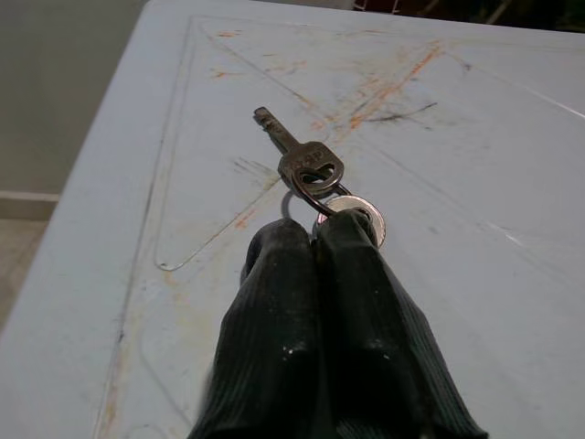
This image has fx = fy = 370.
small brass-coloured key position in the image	column 307, row 165
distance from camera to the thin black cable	not in this picture
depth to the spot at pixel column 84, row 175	117 millimetres
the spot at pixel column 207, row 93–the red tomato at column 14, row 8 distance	red tomato not found
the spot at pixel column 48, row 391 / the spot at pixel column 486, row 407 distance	95 millimetres
